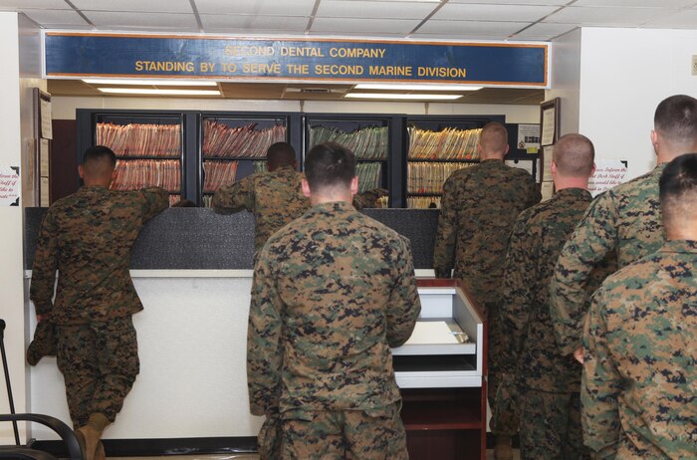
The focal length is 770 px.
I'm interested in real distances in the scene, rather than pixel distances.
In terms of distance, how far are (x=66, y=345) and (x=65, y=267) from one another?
417 mm

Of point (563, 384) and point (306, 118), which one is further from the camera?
point (306, 118)

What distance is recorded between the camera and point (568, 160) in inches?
120

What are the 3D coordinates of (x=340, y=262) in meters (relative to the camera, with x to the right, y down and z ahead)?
(-0.02, 0.09, 2.26)

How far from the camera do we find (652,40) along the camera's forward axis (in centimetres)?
489

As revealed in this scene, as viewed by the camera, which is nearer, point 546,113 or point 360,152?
point 546,113

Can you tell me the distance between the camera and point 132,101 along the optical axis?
8.80 m

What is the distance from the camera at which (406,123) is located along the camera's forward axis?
6.96 meters

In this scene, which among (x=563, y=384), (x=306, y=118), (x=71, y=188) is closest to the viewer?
(x=563, y=384)

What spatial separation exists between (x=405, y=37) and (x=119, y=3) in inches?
72.8

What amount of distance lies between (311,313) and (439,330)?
1217mm

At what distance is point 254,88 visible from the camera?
285 inches

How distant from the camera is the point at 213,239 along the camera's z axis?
4426 mm

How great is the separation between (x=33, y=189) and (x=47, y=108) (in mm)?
553

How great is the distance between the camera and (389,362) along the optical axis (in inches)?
93.6

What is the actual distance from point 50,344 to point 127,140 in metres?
2.98

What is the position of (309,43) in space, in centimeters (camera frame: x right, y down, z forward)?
(-26, -122, 501)

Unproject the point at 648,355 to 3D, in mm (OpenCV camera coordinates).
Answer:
(667, 280, 1708)

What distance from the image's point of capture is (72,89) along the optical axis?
25.3 ft

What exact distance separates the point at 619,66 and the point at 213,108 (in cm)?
504

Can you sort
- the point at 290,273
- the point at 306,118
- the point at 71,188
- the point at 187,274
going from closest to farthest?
the point at 290,273 → the point at 187,274 → the point at 306,118 → the point at 71,188

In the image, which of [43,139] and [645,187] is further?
[43,139]

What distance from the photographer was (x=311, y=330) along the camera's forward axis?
2.28 meters
